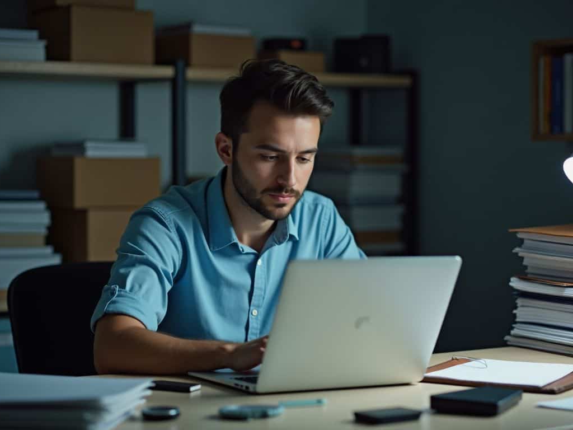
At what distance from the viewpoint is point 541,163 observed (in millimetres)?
3255

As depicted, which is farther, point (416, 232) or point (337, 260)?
point (416, 232)

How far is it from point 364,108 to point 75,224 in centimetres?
139

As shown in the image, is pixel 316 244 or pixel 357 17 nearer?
pixel 316 244

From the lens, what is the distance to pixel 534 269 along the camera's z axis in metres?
2.12

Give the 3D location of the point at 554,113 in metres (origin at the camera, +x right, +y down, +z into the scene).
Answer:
(0.78, -0.30, 2.89)

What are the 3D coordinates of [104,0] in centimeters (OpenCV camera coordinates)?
(-57, -68, 313)

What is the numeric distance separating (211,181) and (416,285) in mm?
689

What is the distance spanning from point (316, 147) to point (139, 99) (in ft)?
5.57

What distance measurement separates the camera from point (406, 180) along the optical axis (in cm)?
381

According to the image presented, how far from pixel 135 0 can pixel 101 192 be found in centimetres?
69

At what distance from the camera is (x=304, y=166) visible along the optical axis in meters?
1.98

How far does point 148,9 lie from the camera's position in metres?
3.53

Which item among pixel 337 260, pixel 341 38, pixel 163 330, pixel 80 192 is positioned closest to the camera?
pixel 337 260

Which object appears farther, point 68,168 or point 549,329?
point 68,168

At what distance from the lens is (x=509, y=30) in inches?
133

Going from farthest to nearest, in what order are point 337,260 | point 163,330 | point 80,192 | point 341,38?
point 341,38 → point 80,192 → point 163,330 → point 337,260

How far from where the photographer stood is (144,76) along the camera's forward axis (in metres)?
3.20

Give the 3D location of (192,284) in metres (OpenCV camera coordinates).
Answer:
(-0.19, 0.14, 1.99)

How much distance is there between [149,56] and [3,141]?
0.58 meters

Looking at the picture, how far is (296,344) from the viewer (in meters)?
1.51

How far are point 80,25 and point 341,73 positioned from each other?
108 centimetres

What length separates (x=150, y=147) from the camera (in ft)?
11.7
